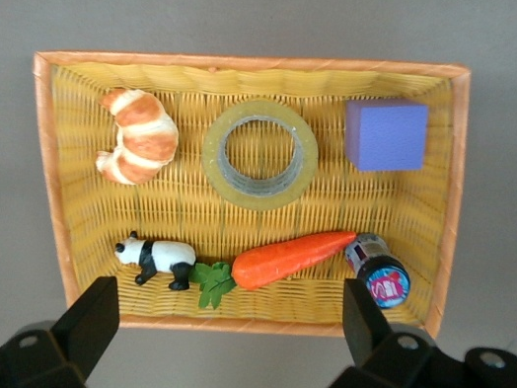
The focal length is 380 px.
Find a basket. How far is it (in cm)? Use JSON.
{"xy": [410, 206], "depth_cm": 41.4}
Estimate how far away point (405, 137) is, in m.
0.349
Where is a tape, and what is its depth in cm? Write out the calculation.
Pixel: (255, 194)
Edge pixels: (220, 115), (300, 195)
Apparent size = sqrt((300 - 220)^2 + (195 - 115)^2) = 113 px
Actual size: about 11.0 cm
Depth = focal length * actual size / apparent size = 380 * 11.0 / 113 = 37.0 cm
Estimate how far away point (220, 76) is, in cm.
36.3
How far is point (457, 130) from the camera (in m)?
0.352
